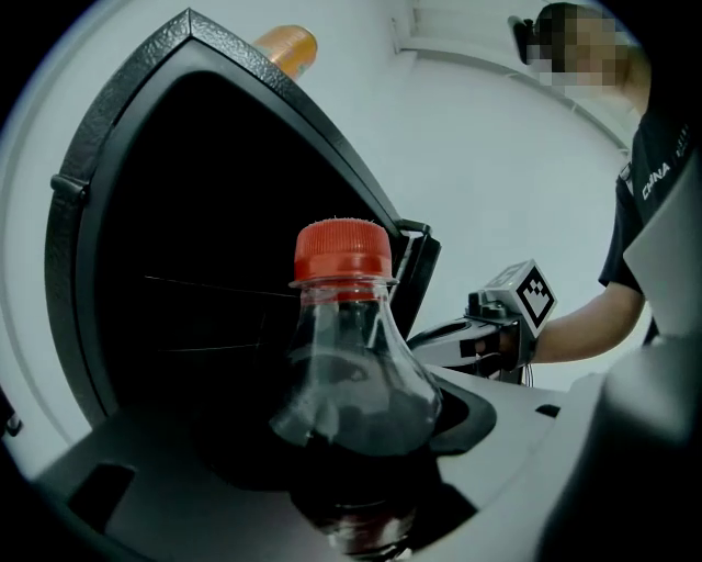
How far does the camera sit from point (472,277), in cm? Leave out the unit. 52.0
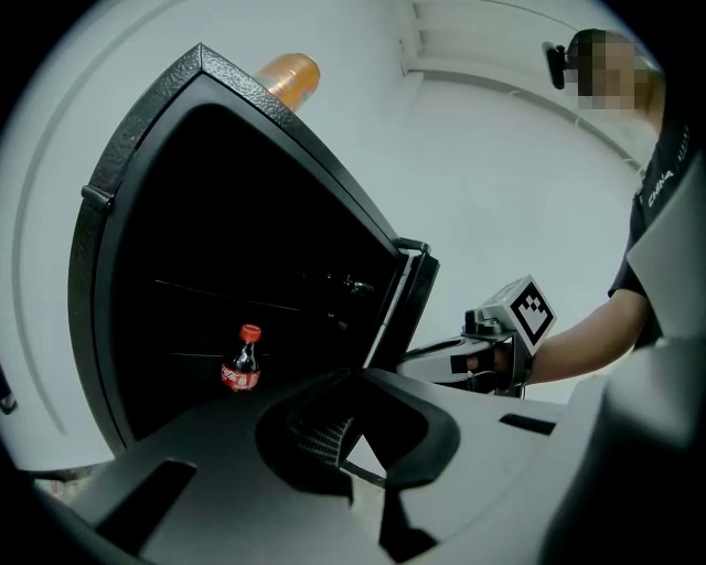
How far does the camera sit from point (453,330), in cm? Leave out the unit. 51.4
